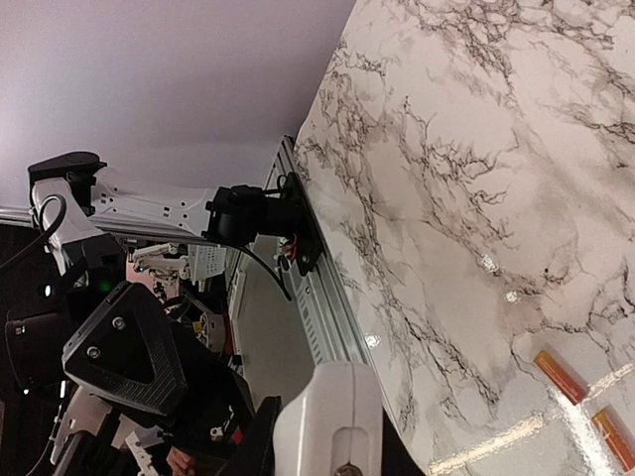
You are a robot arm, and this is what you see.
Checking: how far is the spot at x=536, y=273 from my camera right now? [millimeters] I'd estimate 193 mm.
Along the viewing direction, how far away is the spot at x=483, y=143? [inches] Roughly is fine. Depth: 10 in.
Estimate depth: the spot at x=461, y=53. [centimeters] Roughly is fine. Roughly 26 cm from the viewpoint.
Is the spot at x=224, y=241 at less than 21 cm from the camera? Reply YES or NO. NO.
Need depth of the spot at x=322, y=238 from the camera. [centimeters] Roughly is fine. 49 cm from the camera.
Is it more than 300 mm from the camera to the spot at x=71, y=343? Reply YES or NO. NO.
